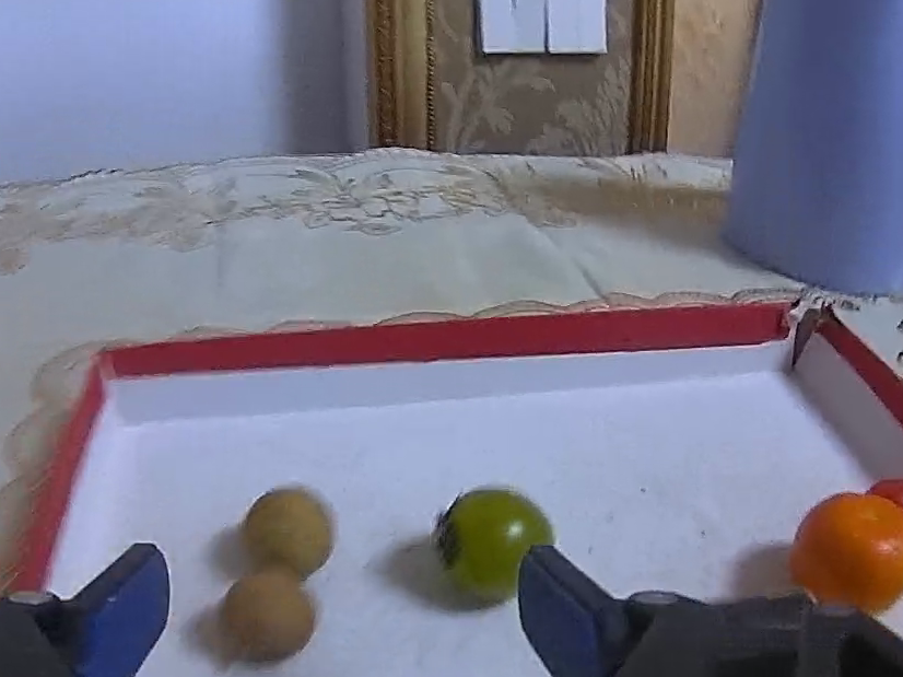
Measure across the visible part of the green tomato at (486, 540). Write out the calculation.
True size ≈ 3.3 cm
Opposite edges: (453, 586), (521, 494)
Size in pixels = √((521 − 453)² + (586 − 494)²) = 114 px
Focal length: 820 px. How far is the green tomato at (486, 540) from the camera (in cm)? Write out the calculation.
Distance = focal length × true size ÷ size in pixels = 820 × 3.3 ÷ 114 = 23.7 cm
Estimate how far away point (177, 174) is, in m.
0.630
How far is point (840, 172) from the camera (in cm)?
40.5
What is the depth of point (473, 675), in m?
0.213
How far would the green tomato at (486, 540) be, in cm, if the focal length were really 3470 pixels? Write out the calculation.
Distance = focal length × true size ÷ size in pixels = 3470 × 3.3 ÷ 114 = 100.4 cm
